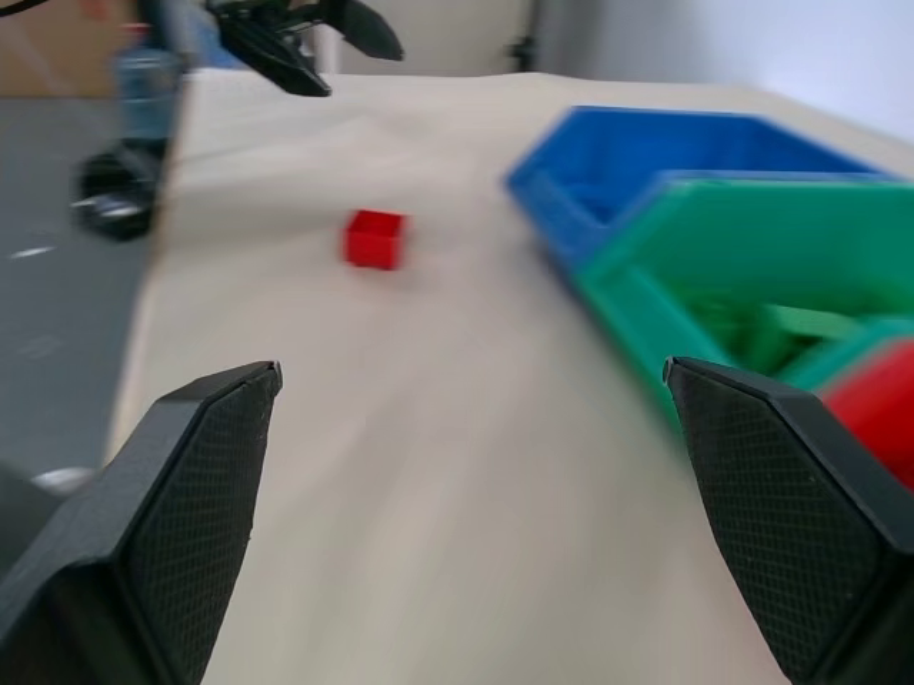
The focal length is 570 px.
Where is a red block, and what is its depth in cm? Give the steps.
Position in the image: (373, 243)
Edge pixels: (344, 236), (401, 243)
Span in the image = √((401 − 344)² + (243 − 236)²) = 57 px
Actual span ≈ 3.1 cm
Distance from the camera = focal length × actual span / span in the image = 570 × 3.1 / 57 = 31.0 cm
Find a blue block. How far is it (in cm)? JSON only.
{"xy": [597, 170], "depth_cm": 36.0}
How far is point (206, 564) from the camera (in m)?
0.07
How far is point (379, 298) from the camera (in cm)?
29.2
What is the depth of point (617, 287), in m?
0.25
